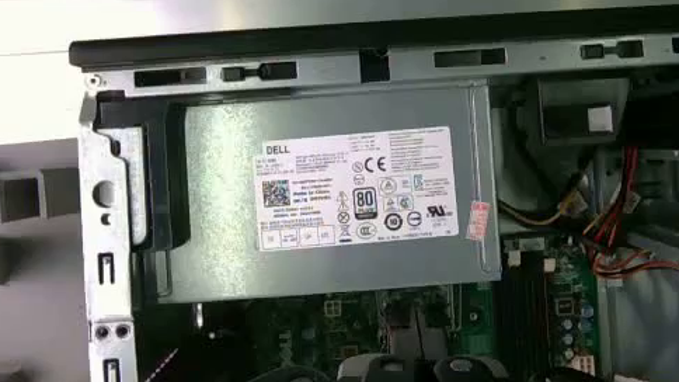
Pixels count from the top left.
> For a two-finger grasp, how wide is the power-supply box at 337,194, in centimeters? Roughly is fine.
8 centimeters
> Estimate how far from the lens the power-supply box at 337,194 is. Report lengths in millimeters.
215 millimeters
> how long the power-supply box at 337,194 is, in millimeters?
119 millimeters
